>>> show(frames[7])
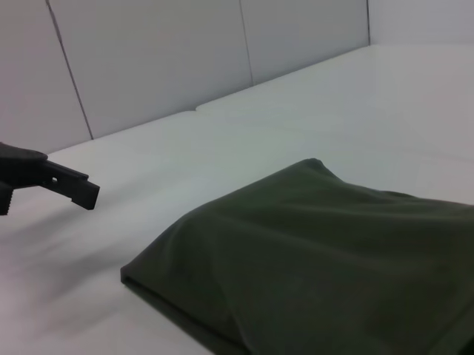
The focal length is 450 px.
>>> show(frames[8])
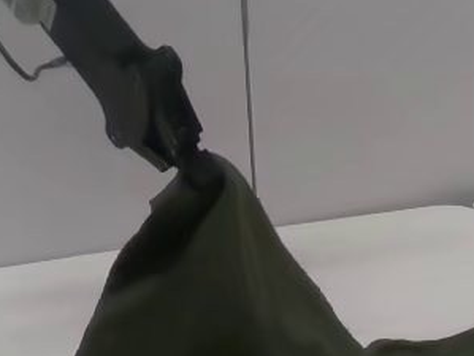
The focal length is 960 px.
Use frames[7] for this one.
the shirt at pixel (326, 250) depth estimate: 13 in.
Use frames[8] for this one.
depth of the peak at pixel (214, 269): 22 in.
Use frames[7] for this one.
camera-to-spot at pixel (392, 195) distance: 16 in.
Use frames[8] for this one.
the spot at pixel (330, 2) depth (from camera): 33 in.
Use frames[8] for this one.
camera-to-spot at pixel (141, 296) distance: 22 in.
